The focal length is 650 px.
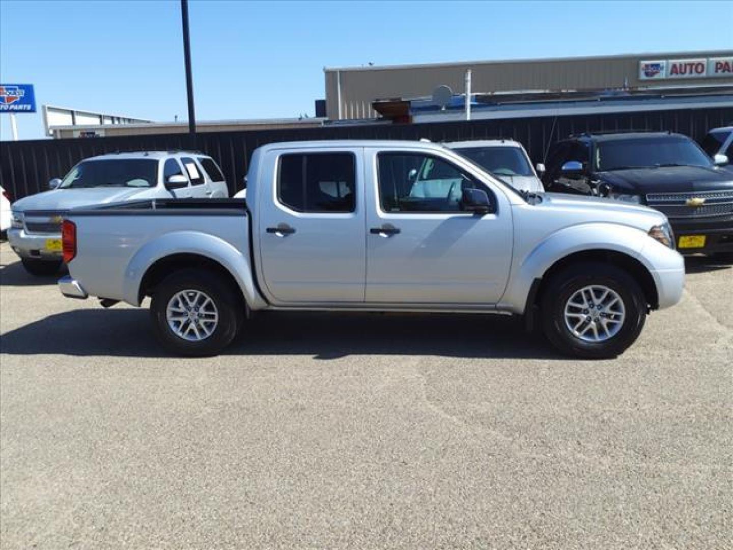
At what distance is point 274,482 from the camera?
360cm

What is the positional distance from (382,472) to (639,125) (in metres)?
12.7

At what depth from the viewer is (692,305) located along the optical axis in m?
7.18

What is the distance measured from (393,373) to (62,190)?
757 centimetres

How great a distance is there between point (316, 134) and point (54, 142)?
6154 mm

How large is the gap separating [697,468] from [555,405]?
108 centimetres

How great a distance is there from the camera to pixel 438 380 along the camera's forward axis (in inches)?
200

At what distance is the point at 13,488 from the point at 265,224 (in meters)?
2.81

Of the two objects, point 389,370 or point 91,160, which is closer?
point 389,370

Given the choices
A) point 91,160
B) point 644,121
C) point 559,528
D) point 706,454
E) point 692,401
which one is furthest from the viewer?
point 644,121

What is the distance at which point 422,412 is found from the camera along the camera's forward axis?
14.7ft

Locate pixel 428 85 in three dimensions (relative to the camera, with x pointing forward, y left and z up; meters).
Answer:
(31.08, -2.96, 9.07)

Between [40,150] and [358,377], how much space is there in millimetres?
12968

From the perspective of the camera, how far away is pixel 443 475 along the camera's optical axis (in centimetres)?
360

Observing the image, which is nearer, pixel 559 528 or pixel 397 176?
pixel 559 528

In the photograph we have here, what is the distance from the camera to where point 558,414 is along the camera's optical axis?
436 cm

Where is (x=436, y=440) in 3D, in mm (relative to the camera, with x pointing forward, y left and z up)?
(4035, -435, -1029)

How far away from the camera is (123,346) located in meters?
6.40

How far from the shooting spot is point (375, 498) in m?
3.40

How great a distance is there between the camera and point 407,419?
14.3 feet

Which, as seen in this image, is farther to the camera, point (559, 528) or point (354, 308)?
point (354, 308)

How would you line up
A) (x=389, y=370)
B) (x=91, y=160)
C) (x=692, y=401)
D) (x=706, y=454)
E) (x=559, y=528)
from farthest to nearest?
(x=91, y=160), (x=389, y=370), (x=692, y=401), (x=706, y=454), (x=559, y=528)

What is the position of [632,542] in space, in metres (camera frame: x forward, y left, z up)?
(2.95, -1.21, -1.21)
